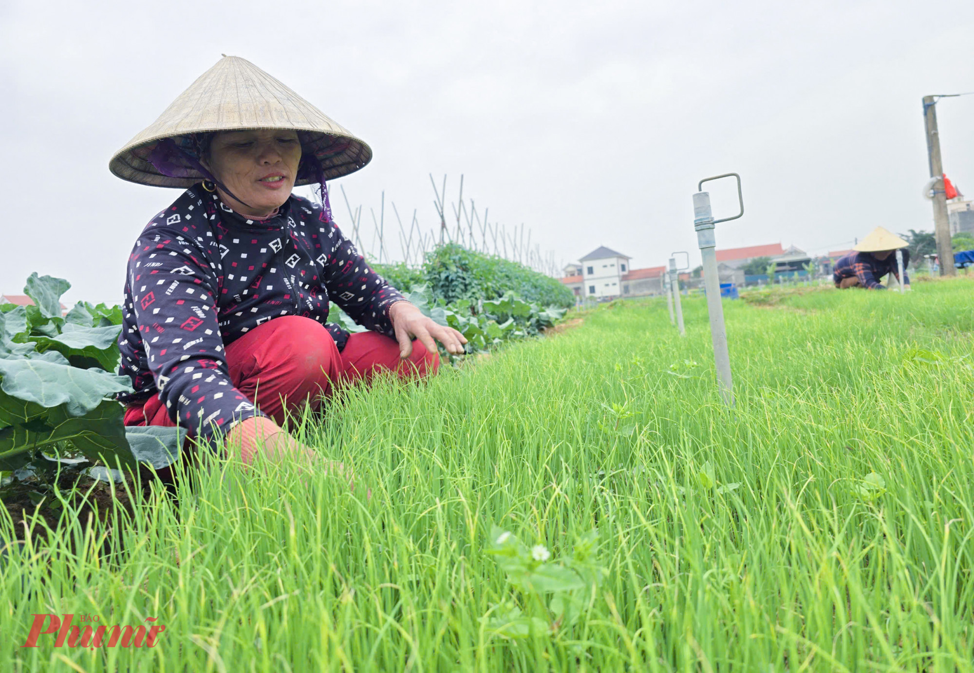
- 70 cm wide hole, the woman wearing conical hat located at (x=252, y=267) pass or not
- Yes
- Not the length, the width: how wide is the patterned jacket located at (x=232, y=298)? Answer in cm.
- Approximately 44 cm
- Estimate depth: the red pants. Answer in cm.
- Approximately 121 cm
